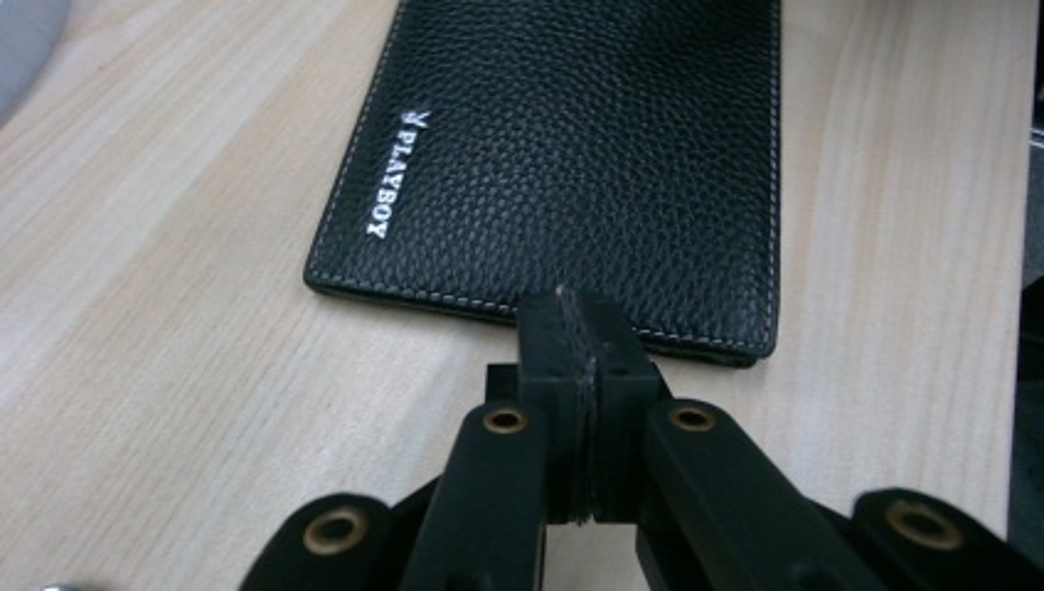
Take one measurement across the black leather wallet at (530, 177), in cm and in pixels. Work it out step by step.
True size ≈ 11.6 cm
Opposite edges: (337, 174), (778, 182)
Size in the image = sqrt((778 - 337)^2 + (182 - 174)^2) = 441 px
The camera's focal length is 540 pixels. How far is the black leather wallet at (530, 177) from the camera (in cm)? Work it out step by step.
Distance = focal length * true size / size in the image = 540 * 11.6 / 441 = 14.2 cm
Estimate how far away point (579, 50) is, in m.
0.158
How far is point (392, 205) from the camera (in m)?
0.137
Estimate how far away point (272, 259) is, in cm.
13.1
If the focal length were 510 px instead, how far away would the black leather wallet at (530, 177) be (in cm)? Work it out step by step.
Distance = focal length * true size / size in the image = 510 * 11.6 / 441 = 13.4 cm
